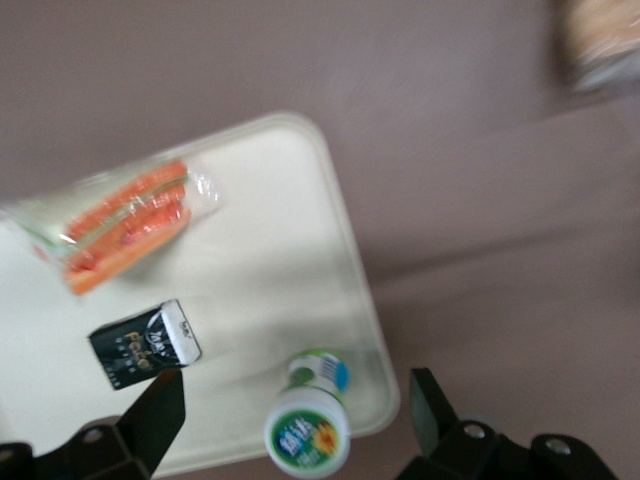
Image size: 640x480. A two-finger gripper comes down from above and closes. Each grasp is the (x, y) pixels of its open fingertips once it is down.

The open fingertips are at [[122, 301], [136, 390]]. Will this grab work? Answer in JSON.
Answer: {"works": true}

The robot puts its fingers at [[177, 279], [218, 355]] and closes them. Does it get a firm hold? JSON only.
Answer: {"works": false, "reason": "misses"}

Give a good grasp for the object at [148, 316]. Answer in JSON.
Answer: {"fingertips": [[114, 298], [179, 372]]}

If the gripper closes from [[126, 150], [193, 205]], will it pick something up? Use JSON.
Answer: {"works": false, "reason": "slips"}

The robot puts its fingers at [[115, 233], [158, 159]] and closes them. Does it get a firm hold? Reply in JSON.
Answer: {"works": false, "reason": "finger_hits_object"}

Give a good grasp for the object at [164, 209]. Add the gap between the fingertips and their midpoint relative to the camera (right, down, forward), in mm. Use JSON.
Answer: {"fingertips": [[86, 188], [140, 293]], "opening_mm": 80, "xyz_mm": [-146, 1, 265]}

